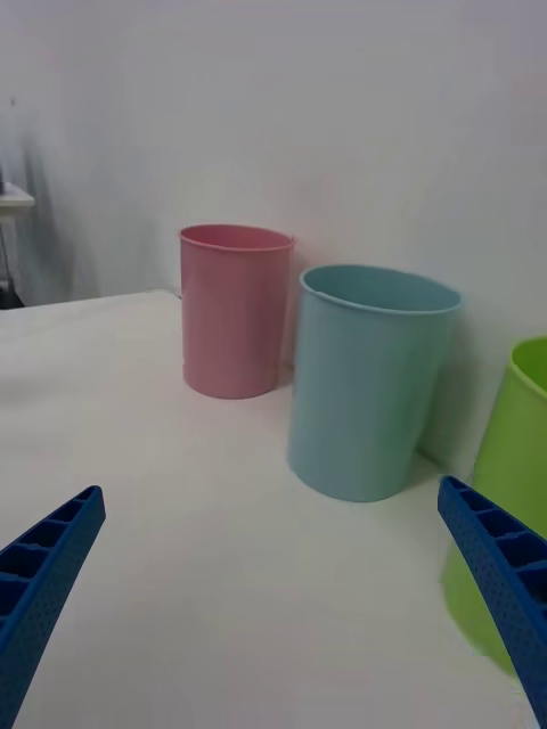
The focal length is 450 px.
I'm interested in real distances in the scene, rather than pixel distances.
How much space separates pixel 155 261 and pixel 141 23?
0.480 metres

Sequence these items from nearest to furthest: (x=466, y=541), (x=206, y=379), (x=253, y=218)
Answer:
(x=466, y=541) < (x=206, y=379) < (x=253, y=218)

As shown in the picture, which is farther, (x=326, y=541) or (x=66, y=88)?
(x=66, y=88)

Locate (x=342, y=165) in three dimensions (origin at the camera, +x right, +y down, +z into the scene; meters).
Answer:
(0.094, -0.258, 0.568)

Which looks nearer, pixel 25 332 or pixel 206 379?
pixel 206 379

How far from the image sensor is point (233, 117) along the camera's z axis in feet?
2.370

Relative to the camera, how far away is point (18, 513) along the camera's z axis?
0.436 meters

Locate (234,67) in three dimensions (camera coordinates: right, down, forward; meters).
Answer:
(-0.054, -0.469, 0.691)

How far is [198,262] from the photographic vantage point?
22.79 inches

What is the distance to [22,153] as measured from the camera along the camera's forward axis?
6.476 feet

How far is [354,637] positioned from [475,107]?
48.6cm

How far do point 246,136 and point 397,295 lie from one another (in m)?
0.385

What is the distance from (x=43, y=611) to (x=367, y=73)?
0.591m

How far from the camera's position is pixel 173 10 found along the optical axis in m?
0.786

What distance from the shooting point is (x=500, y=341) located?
45.7cm

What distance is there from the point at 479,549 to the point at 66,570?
104 mm

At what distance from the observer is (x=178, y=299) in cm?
105.3

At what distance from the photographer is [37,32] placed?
141.5 cm

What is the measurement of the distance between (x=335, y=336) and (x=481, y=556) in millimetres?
317

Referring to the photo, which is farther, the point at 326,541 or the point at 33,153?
the point at 33,153

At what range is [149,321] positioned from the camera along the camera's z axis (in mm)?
912

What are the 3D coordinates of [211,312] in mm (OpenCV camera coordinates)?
(-77, -74, 605)

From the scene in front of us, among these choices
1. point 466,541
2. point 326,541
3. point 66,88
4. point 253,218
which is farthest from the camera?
point 66,88
